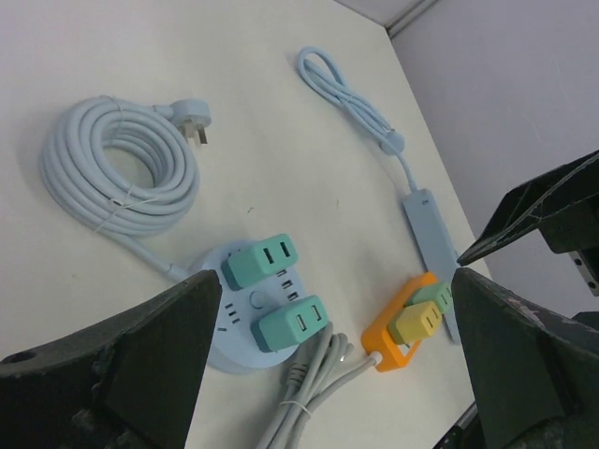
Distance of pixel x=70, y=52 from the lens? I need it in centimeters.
34.7 cm
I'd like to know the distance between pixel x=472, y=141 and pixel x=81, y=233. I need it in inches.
29.3 in
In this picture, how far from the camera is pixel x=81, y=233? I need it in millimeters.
300 mm
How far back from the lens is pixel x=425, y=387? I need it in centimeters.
48.0 cm
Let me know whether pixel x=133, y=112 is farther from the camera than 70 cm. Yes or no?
no
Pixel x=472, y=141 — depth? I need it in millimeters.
810 mm
